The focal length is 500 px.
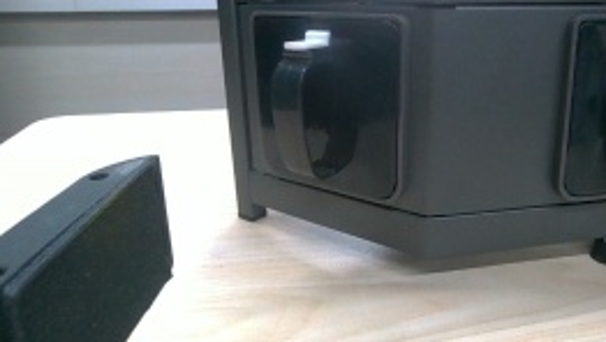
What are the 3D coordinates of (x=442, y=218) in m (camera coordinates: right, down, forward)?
(0.059, 0.020, 0.208)

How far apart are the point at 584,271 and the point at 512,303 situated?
0.158ft

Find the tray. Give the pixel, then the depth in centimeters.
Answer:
(493,93), 19.3 centimeters

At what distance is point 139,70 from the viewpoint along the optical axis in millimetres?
1553

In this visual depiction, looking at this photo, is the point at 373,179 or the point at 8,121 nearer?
the point at 373,179

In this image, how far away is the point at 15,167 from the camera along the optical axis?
387 millimetres

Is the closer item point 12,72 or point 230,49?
point 230,49

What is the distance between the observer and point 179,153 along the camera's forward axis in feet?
1.34

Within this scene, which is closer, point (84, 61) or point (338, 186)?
point (338, 186)

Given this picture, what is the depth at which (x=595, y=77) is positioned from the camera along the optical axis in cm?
19.4

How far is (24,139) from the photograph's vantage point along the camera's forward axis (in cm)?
45.7

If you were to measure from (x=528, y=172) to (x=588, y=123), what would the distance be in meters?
0.03

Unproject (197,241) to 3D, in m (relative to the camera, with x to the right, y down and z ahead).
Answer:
(-0.053, 0.036, 0.269)

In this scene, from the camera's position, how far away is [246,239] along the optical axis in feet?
0.88

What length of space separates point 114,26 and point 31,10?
0.21m

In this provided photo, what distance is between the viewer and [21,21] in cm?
145.9

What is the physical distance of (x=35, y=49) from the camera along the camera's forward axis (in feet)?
4.89

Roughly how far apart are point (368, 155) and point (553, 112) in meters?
0.08
